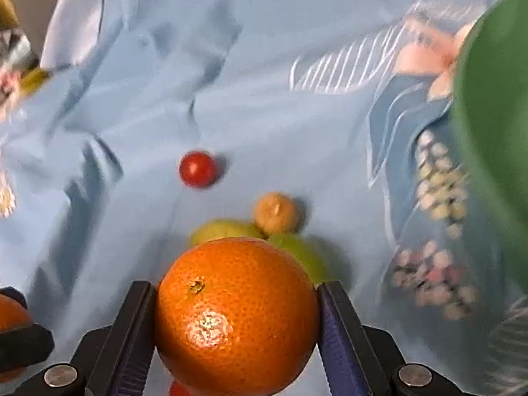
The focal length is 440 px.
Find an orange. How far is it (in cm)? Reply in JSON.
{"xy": [237, 309], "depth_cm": 9.8}
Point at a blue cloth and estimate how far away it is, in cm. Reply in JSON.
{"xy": [257, 33], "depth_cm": 42.0}
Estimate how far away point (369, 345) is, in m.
0.084
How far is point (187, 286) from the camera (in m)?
0.104
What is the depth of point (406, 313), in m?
0.167
